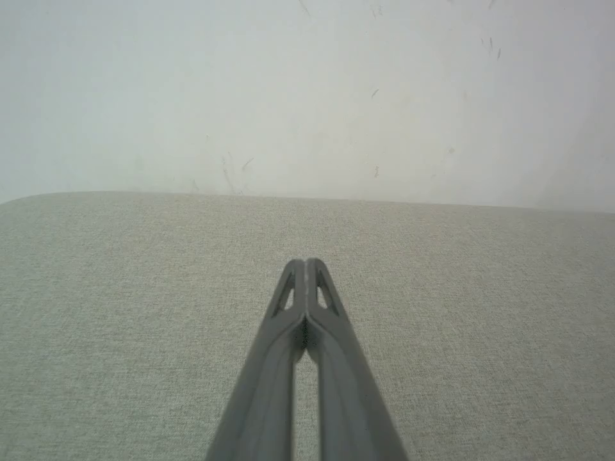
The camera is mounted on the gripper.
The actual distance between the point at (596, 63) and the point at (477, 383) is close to 56.8 cm.
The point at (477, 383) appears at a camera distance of 19.5 cm.
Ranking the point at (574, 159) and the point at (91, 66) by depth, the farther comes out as the point at (574, 159).
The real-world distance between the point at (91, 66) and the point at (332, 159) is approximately 38.4 cm.
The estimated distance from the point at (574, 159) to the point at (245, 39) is 60.9 cm.
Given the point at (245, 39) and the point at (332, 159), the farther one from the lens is the point at (332, 159).
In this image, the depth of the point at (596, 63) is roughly 46.0 cm.
